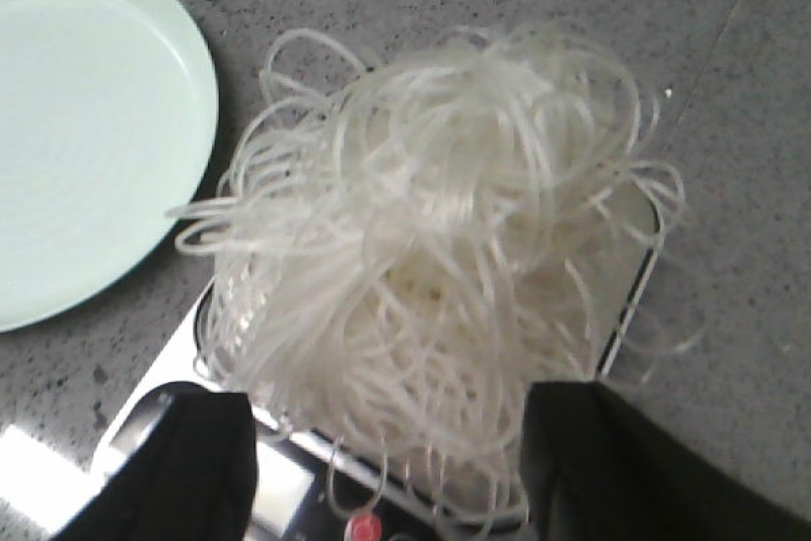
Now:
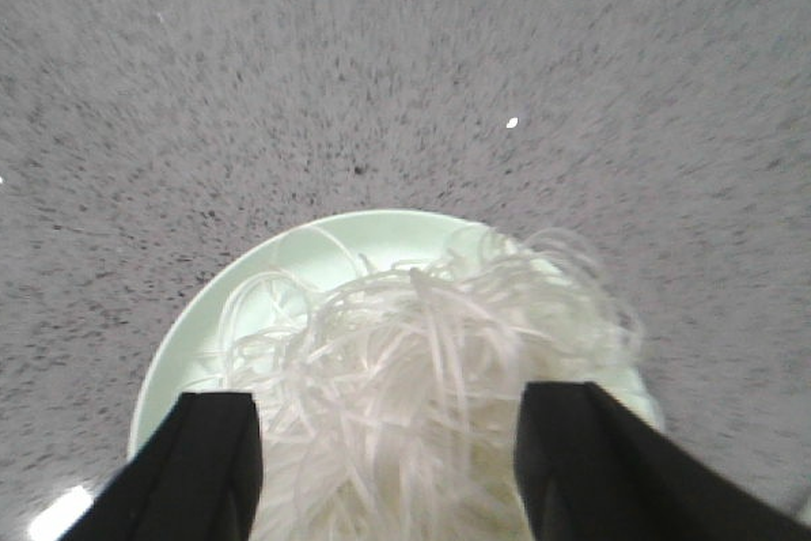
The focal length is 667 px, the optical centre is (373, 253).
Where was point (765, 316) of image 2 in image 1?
out of view
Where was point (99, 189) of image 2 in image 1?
out of view
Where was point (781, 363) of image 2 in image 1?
[338, 7]
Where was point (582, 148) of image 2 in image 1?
out of view
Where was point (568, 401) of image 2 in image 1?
on the gripper
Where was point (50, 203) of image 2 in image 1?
out of view
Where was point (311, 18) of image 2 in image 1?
out of view
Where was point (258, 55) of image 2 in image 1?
out of view
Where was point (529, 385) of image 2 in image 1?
on the gripper
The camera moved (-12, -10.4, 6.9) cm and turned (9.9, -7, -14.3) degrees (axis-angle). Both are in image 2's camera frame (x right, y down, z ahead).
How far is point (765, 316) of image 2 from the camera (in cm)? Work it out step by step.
Same point in image 1: out of view, so can't triangulate
Depth ≈ 28.6 cm
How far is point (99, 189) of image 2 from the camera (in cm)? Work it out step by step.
Same point in image 1: out of view, so can't triangulate
Depth ≈ 30.2 cm
